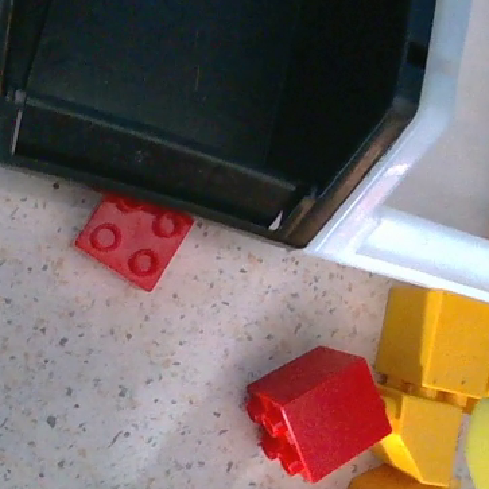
**The black bin @ (x=200, y=43) stays where it is. Does the red cube lego @ (x=321, y=411) need to be moved left or right to reach it?**
Left.

**Going from the flat red lego @ (x=135, y=241) to the black bin @ (x=200, y=43), what are the camera-frame left/right, up/down and forward/back distances? Answer in centimetres.**
Right 2.3 cm, up 7.9 cm, forward 2.7 cm.

**Compared with the red cube lego @ (x=321, y=411), is the flat red lego @ (x=135, y=241) down or up in the picture?**
Up.

